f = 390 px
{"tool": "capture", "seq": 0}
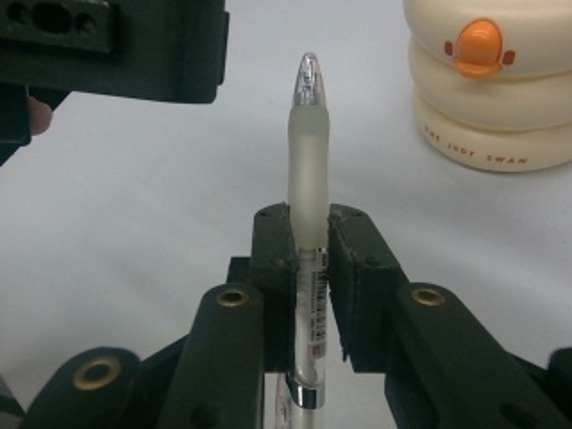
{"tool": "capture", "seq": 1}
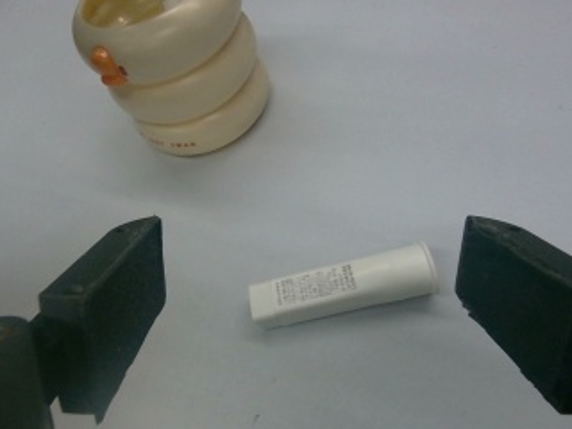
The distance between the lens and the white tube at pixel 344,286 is 182 mm.
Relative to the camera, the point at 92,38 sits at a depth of 203 mm.
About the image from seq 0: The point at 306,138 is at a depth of 87 mm.
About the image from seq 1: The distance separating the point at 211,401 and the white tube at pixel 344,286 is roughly 86 mm.
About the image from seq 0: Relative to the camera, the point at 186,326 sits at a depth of 226 mm.
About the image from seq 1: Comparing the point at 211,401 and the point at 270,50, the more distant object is the point at 270,50.
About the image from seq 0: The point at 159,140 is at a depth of 320 mm.
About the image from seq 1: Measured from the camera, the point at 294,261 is 217 mm away.
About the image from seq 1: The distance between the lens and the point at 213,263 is 228 mm.
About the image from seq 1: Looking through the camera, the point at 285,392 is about 184 mm away.
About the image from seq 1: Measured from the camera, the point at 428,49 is 279 mm away.
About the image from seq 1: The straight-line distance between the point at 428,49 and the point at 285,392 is 246 mm.
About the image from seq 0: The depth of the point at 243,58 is 340 mm.
